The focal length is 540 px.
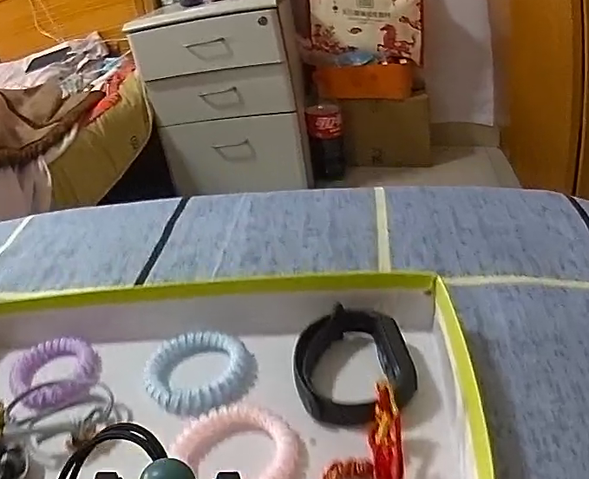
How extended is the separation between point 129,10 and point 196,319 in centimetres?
160.1

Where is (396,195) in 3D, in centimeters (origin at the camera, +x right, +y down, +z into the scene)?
(7.7, -3.4, 39.7)

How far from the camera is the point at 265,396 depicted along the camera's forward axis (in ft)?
0.791

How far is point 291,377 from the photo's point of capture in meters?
0.250

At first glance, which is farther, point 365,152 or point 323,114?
point 365,152

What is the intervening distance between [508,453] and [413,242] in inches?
6.47

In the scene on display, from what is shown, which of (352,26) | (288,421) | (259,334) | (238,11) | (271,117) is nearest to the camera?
(288,421)

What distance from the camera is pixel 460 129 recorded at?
1.773 m

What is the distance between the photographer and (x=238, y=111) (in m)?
1.377

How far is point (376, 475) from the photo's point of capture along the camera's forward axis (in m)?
0.191

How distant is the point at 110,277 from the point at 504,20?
1.423 meters

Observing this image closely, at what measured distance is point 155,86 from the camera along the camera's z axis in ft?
4.417

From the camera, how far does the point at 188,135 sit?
4.664ft

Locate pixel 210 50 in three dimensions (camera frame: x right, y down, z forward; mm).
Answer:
(-186, -481, 1284)

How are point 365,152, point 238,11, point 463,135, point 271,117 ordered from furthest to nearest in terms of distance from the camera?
point 463,135 → point 365,152 → point 271,117 → point 238,11

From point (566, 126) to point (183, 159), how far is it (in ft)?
3.236

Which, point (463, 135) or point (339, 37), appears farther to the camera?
point (463, 135)

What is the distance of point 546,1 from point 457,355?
1.034m

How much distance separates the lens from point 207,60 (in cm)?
129.9

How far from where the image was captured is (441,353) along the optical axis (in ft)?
0.826

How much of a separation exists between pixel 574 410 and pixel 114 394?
227mm

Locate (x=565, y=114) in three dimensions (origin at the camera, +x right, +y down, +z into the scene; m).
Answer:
(0.558, -0.274, 0.971)

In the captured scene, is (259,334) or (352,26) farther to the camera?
(352,26)
